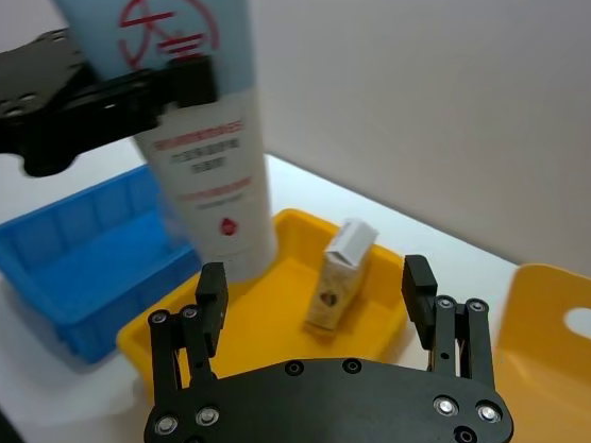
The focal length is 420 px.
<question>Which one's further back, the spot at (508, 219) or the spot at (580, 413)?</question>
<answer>I'd go with the spot at (508, 219).</answer>
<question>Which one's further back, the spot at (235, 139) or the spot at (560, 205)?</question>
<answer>I'd go with the spot at (560, 205).</answer>
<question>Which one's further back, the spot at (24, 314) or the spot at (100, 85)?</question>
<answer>I'd go with the spot at (24, 314).</answer>
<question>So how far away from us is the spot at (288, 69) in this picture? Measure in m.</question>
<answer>Roughly 0.614 metres from the viewpoint.</answer>
